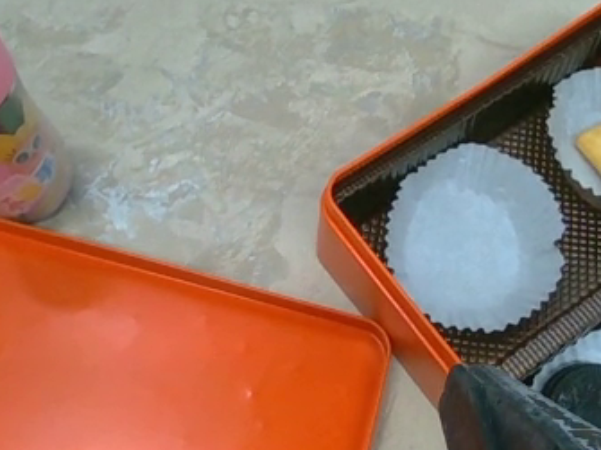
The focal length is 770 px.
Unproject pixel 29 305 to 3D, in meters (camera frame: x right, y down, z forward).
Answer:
(-0.129, 0.038, 0.359)

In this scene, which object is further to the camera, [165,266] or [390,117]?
[390,117]

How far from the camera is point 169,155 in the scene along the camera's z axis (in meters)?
0.396

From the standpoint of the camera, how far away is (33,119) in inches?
12.88

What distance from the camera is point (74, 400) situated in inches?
13.43

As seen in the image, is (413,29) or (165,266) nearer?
(165,266)

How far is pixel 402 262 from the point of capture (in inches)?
13.90

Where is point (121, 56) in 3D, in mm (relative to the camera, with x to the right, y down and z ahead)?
(-99, -92, 422)

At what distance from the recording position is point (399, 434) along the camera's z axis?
0.339m

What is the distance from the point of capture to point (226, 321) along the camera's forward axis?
357mm

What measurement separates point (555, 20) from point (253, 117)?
0.178 metres

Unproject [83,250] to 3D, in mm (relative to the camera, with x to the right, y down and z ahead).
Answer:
(-105, 12, 368)

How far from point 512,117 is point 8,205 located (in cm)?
24.5

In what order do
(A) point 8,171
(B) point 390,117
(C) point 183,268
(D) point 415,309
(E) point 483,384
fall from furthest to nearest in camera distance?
(B) point 390,117, (C) point 183,268, (A) point 8,171, (D) point 415,309, (E) point 483,384

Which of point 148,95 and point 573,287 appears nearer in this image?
point 573,287

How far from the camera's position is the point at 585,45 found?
0.381m

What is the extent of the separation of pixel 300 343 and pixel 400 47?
6.96 inches

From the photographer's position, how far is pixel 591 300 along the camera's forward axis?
12.48 inches

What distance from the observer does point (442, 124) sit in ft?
1.155

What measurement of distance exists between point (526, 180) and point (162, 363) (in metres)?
0.188

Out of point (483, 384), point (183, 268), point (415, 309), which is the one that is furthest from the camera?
point (183, 268)

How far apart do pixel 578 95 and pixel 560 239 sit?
8.6 cm

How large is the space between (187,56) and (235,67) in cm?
2.8
